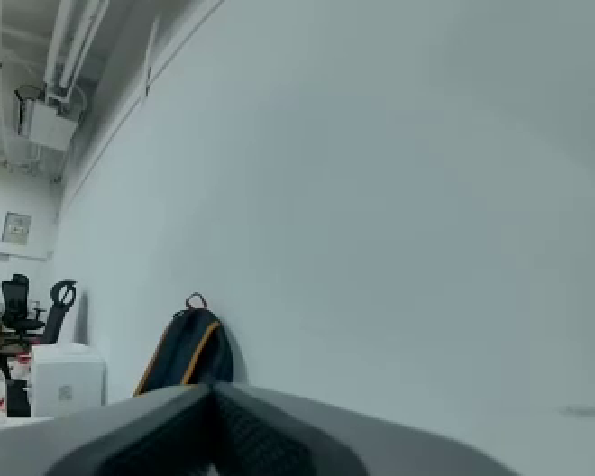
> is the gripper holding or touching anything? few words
Nothing that I can see
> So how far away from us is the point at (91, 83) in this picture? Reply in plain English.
Looks like 2241 mm.
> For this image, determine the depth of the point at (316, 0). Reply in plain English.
It's about 501 mm away.
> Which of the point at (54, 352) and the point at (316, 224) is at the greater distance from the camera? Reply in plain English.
The farther one is the point at (54, 352).
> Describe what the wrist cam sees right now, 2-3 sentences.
Most of the view is a plain pale wall, with a dark bag with orange trim leaning against it. On the left there's a white box-like object, black office chairs and pipes up near the ceiling. The gripper's grey and black parts show along the bottom edge.
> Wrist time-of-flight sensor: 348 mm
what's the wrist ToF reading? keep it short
348 mm
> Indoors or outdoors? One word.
Indoors
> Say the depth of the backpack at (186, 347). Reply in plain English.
Somewhere near 453 mm.
